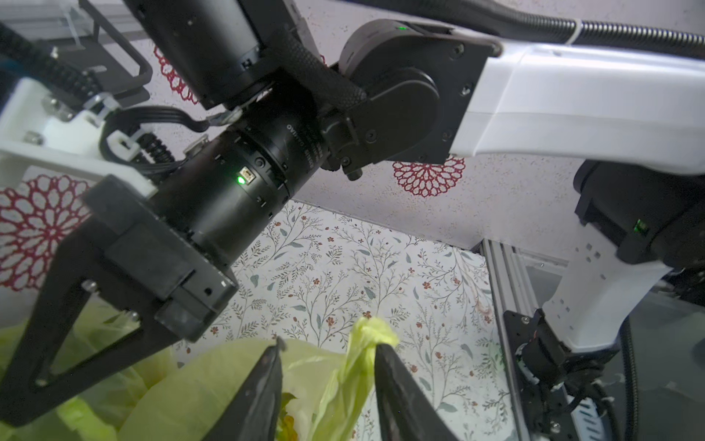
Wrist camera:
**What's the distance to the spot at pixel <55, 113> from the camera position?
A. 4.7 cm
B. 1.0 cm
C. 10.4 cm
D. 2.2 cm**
C.

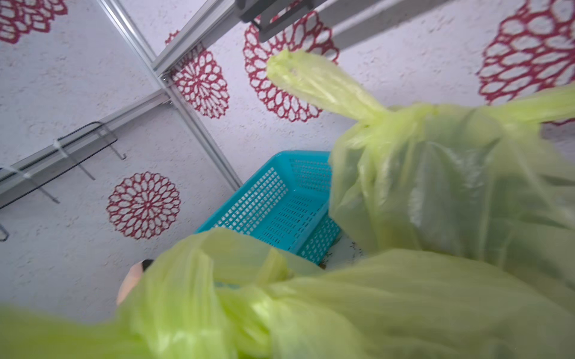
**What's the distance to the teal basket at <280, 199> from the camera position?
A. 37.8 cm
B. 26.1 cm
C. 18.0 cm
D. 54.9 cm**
D.

